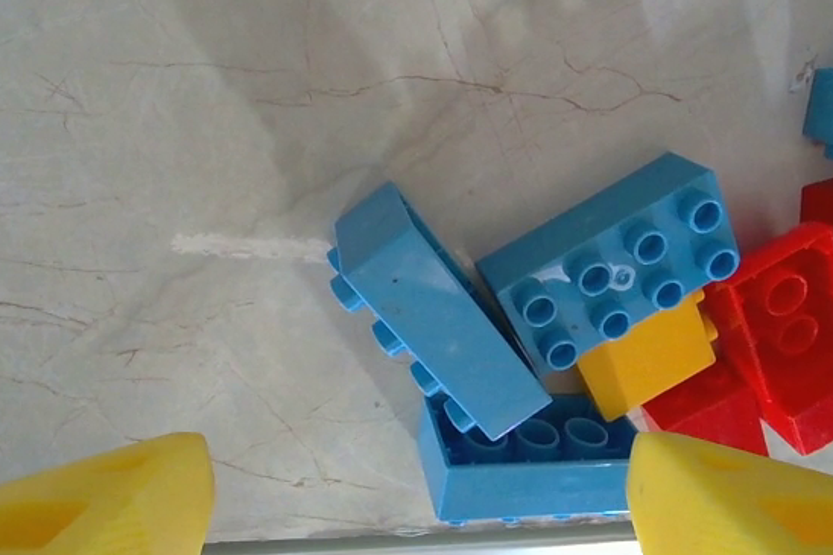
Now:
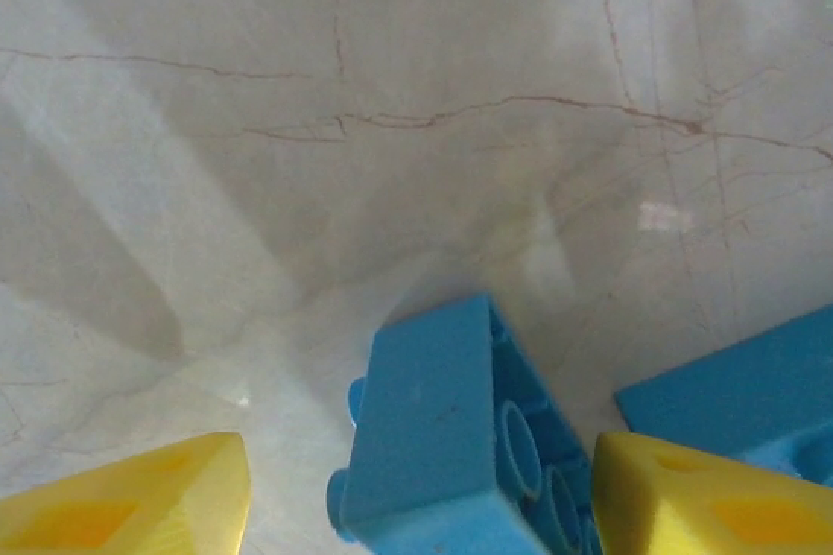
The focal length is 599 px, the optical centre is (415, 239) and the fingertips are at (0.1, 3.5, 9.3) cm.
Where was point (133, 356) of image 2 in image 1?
[187, 249]
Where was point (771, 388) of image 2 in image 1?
[559, 237]
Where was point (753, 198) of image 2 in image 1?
[538, 129]
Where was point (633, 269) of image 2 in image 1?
[480, 175]
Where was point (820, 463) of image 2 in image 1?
[578, 268]
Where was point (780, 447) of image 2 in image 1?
[557, 262]
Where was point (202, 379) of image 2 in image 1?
[231, 263]
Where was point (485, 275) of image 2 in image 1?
[397, 181]
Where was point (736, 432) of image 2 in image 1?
[539, 261]
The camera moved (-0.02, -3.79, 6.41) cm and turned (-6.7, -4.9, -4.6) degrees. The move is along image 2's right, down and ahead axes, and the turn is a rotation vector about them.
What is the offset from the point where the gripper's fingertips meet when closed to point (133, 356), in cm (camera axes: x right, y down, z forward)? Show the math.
Match in image 1: (187, 249)
Lens distortion: small
Corrected for the turn = (187, 249) rotated by (6.7, 4.9, 4.6) degrees = (245, 164)
Disparity in y = 164 - 356 = -192 px
Pixels from centre = 164 - 239 = -75 px
Depth = (focal length * move down - pixels from centre * move ahead) / disparity = (599 * (-3.79) - (-75) * 6.41) / (-192) = (-2270.21 - (-480.75)) / (-192) = -1789.46 / (-192) = 9.3 cm
Right of the camera = (x - centre x) * depth / focal length = (133 - 415) * 9.3 / 599 = -4.4 cm
Down from the camera = (y - centre y) * depth / focal length = (356 - 239) * 9.3 / 599 = 1.8 cm
From the fingertips = (right, down, depth) - fingertips = (-4.4, 1.8, 9.3) - (0.1, 3.5, 9.3) = (-4.5, -1.7, 0.0) cm
Between the fingers? maybe
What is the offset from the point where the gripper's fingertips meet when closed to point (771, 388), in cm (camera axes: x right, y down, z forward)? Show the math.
Match in image 1: (559, 237)
Lens distortion: small
Corrected for the turn = (559, 237) rotated by (6.7, 4.9, 4.6) degrees = (618, 180)
Disparity in y = 180 - 388 = -208 px
Pixels from centre = 180 - 239 = -59 px
Depth = (focal length * move down - pixels from centre * move ahead) / disparity = (599 * (-3.79) - (-59) * 6.41) / (-208) = (-2270.21 - (-378.19)) / (-208) = -1892.02 / (-208) = 9.1 cm
Right of the camera = (x - centre x) * depth / focal length = (771 - 415) * 9.1 / 599 = 5.4 cm
Down from the camera = (y - centre y) * depth / focal length = (388 - 239) * 9.1 / 599 = 2.3 cm
From the fingertips = (right, down, depth) - fingertips = (5.4, 2.3, 9.1) - (0.1, 3.5, 9.3) = (5.3, -1.2, -0.2) cm
Between the fingers? no
